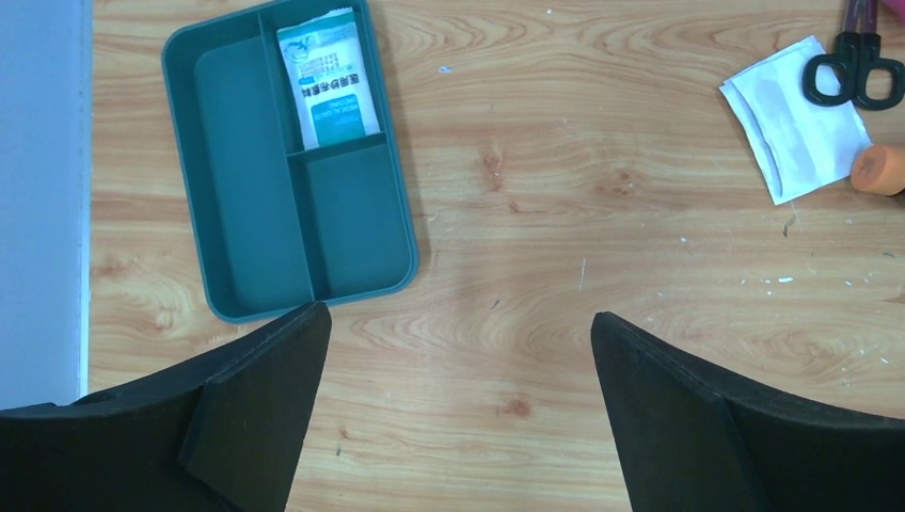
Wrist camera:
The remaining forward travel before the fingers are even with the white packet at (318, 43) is 25 centimetres.
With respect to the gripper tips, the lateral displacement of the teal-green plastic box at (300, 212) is 11 centimetres to the left.
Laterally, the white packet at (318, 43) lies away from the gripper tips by 11 centimetres to the left.
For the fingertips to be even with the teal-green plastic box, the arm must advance 15 centimetres.
